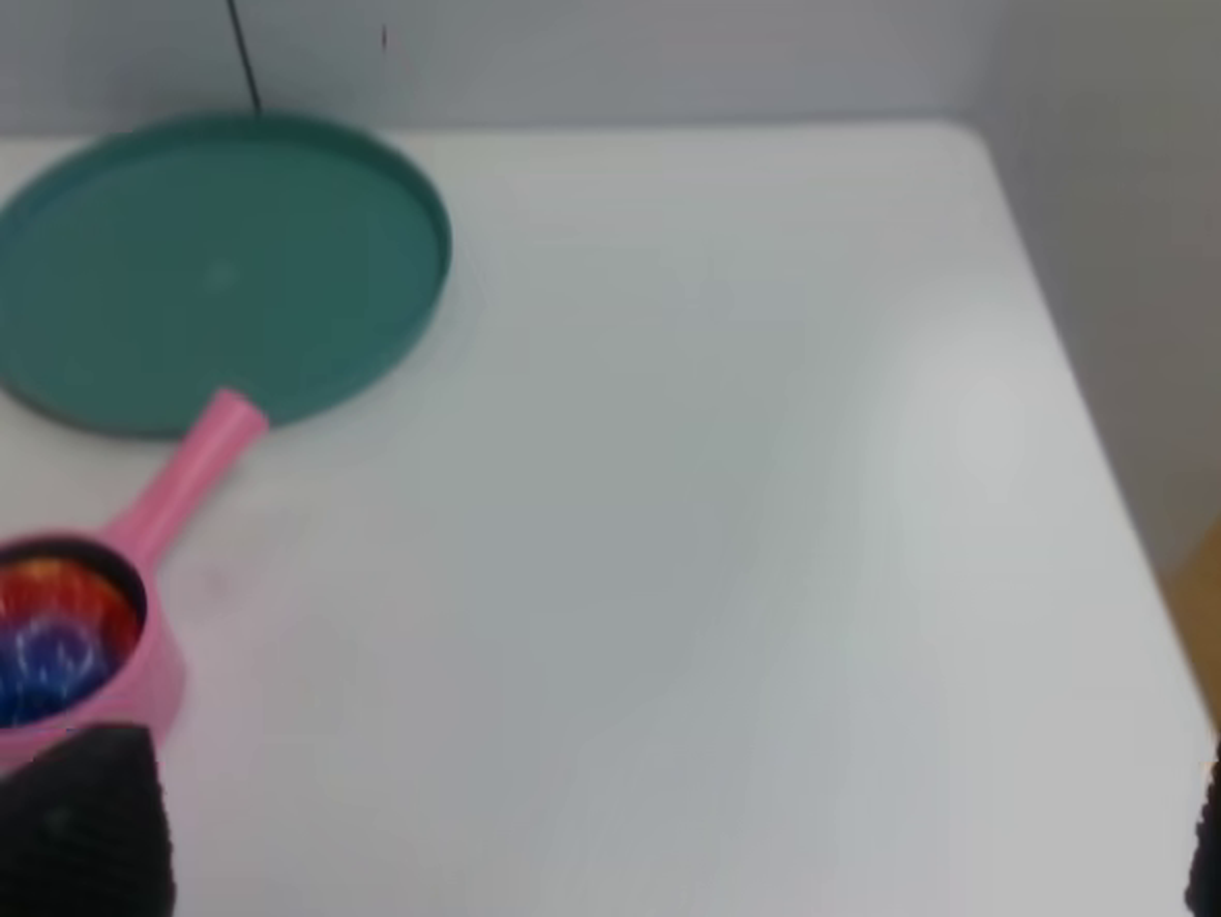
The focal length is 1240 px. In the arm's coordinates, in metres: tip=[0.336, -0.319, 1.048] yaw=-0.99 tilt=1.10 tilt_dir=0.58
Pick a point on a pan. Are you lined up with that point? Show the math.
Pan: at (183, 481)
Going straight down, the gripper lands: below the image
Gap right in the image: about -0.179 m
Gap up in the image: about 0.256 m
Image right, in the arm's axes = (cos(yaw), sin(yaw)) = (cos(-0.99), sin(-0.99)) = (0.549, -0.836)
Image up, in the arm's axes = (-sin(yaw), cos(yaw)) = (0.836, 0.549)
Move = gap right * image right + gap up * image up = -0.179 * (0.549, -0.836) + 0.256 * (0.836, 0.549) = (0.116, 0.290) m
Target = tip + move = (0.336, -0.319) + (0.116, 0.290) = (0.452, -0.029) m
Distance to move = sqrt(0.116^2 + 0.290^2) = 0.312 m
Lined up (within 0.02 m)? 0.312 >= 0.02, so no
